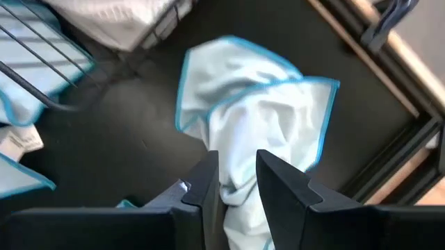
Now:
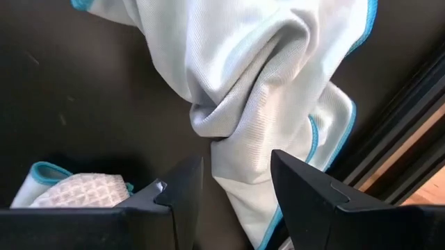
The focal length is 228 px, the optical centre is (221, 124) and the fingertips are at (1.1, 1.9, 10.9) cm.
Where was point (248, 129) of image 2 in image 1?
[251, 204]
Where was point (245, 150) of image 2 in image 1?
[247, 215]
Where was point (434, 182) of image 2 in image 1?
out of view
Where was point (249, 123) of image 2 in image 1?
[252, 201]
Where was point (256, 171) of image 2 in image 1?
[251, 228]
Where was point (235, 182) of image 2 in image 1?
[237, 232]
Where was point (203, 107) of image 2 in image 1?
[228, 187]
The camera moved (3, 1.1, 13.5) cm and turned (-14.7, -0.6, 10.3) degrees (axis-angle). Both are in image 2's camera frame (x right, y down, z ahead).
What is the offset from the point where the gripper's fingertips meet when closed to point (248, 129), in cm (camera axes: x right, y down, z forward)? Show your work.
Match in image 1: (251, 204)
Lens distortion: small
Corrected for the turn = (251, 204) rotated by (14.7, 0.6, -10.3) degrees = (260, 136)
Parallax in x = 260 - 248 = 12 px
Pixels from centre = 260 - 221 = 39 px
Depth = (focal length * move right - pixels from centre * move ahead) / parallax = (228 * 3 - 39 * 13.5) / 12 = (684 - 526.5) / 12 = 157.5 / 12 = 13.1 cm
Right of the camera = (x - centre x) * depth / focal length = (248 - 221) * 13.1 / 228 = 1.6 cm
Down from the camera = (y - centre y) * depth / focal length = (129 - 124) * 13.1 / 228 = 0.3 cm
From the fingertips = (right, down, depth) - fingertips = (1.6, 0.3, 13.1) - (1.1, 1.9, 10.9) = (0.5, -1.6, 2.2) cm
Between the fingers? no
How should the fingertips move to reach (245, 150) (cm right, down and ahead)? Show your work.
Match in image 1: (247, 215)
Lens distortion: small
Corrected for the turn = (247, 215) rotated by (14.7, 0.6, -10.3) degrees = (258, 147)
Parallax in x = 258 - 245 = 13 px
Pixels from centre = 258 - 221 = 37 px
Depth = (focal length * move right - pixels from centre * move ahead) / parallax = (228 * 3 - 37 * 13.5) / 13 = (684 - 499.5) / 13 = 184.5 / 13 = 14.2 cm
Right of the camera = (x - centre x) * depth / focal length = (245 - 221) * 14.2 / 228 = 1.5 cm
Down from the camera = (y - centre y) * depth / focal length = (150 - 124) * 14.2 / 228 = 1.6 cm
From the fingertips = (right, down, depth) - fingertips = (1.5, 1.6, 14.2) - (1.1, 1.9, 10.9) = (0.4, -0.3, 3.3) cm
Between the fingers? no
